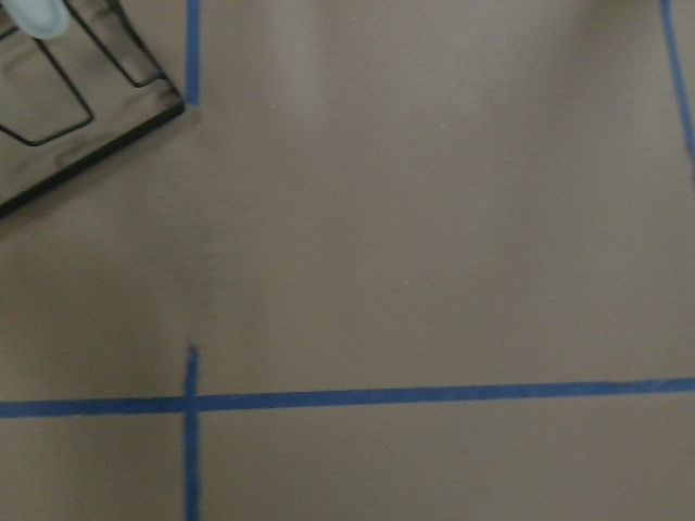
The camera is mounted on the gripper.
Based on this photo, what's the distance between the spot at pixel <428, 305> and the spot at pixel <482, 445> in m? roughly 0.103 m
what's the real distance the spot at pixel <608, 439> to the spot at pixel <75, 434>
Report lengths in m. roughly 0.373 m
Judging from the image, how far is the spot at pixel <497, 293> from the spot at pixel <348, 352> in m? roughly 0.115 m
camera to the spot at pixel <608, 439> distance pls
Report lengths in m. roughly 0.347 m
